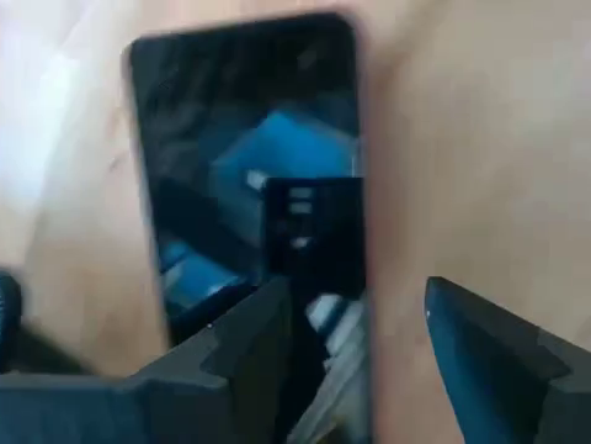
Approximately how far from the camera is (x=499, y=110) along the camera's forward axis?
0.351 ft

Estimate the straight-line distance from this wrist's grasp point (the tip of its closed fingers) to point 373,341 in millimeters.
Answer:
33

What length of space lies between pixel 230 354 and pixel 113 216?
110mm

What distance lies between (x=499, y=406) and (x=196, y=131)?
10.8 centimetres

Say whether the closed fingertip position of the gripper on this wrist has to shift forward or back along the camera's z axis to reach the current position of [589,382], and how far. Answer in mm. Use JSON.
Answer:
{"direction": "back", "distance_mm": 57}

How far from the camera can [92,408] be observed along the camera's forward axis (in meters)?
0.037

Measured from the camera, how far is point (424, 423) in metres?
0.136

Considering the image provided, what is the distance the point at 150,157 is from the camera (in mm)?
132

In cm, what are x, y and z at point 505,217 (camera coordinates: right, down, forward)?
(6.1, -0.1, 11.3)

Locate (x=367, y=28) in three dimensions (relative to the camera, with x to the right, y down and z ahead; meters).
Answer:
(0.021, -0.055, 0.113)

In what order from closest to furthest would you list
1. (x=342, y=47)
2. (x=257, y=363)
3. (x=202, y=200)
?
(x=257, y=363), (x=342, y=47), (x=202, y=200)

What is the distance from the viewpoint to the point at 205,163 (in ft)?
0.420

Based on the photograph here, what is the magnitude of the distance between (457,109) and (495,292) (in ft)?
0.185

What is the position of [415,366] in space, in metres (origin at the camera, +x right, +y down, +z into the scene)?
(0.041, 0.049, 0.132)

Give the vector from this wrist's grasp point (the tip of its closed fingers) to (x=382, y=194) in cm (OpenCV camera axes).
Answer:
(1.0, -2.9, 1.4)

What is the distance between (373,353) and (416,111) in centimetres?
8.0

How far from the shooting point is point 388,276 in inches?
5.02

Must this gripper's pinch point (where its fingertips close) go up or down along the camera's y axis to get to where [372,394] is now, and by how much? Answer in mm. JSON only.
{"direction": "down", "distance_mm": 40}

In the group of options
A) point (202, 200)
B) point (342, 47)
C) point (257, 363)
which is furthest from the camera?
point (202, 200)

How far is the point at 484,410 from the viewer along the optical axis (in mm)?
72

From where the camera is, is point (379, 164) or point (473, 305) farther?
point (379, 164)

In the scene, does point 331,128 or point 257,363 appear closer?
point 257,363

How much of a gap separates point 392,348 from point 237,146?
84 millimetres

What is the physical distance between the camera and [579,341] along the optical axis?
114 millimetres

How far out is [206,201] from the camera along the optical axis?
0.131m

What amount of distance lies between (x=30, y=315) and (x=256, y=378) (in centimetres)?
15.5
